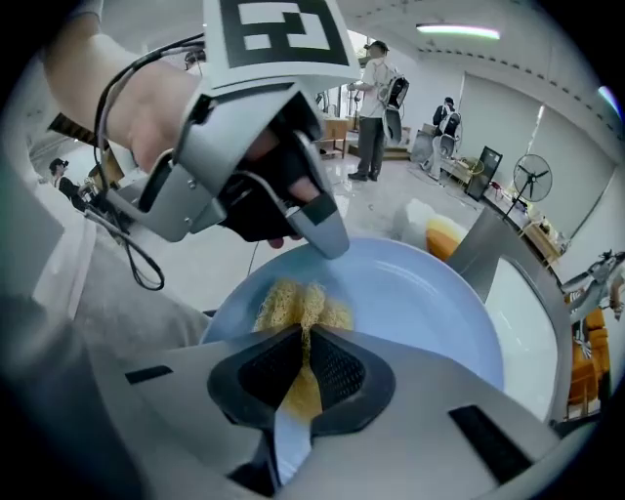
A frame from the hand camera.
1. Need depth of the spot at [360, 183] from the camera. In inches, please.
74.5 in
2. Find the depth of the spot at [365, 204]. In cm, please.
155.4 cm
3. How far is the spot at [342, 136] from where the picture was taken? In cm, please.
225.4 cm
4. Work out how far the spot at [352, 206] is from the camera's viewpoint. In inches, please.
60.3 in
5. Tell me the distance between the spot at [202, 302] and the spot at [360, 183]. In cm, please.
222.5 cm
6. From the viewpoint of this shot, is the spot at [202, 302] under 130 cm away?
yes
